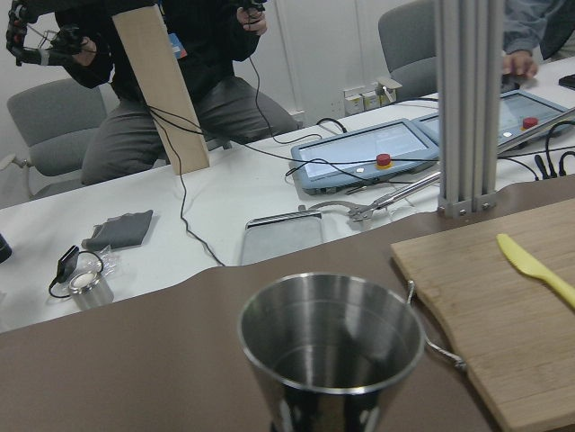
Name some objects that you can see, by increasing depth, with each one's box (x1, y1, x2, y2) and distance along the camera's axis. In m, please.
- wooden cutting board: [392, 200, 575, 432], 0.362 m
- yellow plastic knife: [496, 234, 575, 310], 0.426 m
- aluminum profile post: [435, 0, 504, 217], 0.427 m
- metal tray: [240, 211, 323, 265], 0.707 m
- metal tongs: [309, 172, 441, 222], 0.751 m
- dark gray cloth: [82, 210, 153, 251], 0.859 m
- wooden plank: [113, 6, 209, 174], 0.916 m
- dark gray cloth: [82, 76, 297, 184], 1.235 m
- gray office chair: [378, 0, 438, 101], 1.838 m
- gray office chair: [0, 78, 106, 199], 1.994 m

